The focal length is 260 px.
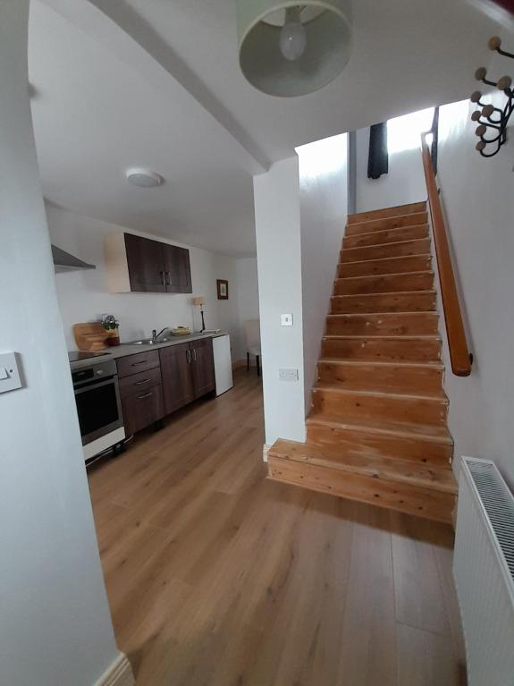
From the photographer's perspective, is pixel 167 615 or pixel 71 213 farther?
pixel 71 213

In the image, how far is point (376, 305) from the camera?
2661 mm

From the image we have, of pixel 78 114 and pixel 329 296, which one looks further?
pixel 329 296

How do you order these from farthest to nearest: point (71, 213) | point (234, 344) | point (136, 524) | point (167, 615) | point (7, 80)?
1. point (234, 344)
2. point (71, 213)
3. point (136, 524)
4. point (167, 615)
5. point (7, 80)

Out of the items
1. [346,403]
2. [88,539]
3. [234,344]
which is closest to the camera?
[88,539]

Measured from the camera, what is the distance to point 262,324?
2066 mm

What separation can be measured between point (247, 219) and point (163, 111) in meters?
1.83

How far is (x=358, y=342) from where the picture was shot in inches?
95.2

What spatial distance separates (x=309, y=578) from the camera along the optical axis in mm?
1288

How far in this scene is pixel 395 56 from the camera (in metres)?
1.05

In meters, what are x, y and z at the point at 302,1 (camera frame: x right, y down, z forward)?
(0.09, -0.69, 0.54)

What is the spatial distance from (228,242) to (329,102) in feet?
9.97

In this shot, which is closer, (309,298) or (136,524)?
(136,524)

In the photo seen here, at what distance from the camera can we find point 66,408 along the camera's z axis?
2.59ft

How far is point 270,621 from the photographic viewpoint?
3.69ft

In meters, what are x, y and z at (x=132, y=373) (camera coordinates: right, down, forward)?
(-1.22, 0.30, 2.60)

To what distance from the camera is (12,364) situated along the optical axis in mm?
673

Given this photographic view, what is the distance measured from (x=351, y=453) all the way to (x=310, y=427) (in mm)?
334

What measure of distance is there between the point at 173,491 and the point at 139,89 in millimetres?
2355

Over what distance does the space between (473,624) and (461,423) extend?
96cm

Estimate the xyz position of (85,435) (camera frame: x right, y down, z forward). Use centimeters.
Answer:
(-139, 74, 215)

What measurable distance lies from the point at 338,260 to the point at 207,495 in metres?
2.80

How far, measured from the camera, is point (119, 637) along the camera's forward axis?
1102 mm
